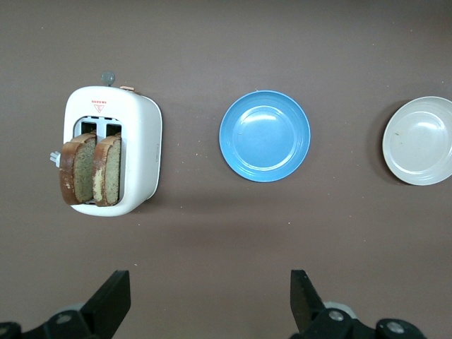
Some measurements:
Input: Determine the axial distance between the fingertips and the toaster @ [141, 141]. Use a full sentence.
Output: Only counting the approach direction, the toaster @ [141, 141] is forward of the fingertip plane by 31.5 cm.
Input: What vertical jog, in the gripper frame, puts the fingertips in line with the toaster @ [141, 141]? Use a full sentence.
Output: The up/down offset of the toaster @ [141, 141] from the tool axis, in the gripper's frame, is 8.8 cm up.
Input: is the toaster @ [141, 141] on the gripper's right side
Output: no
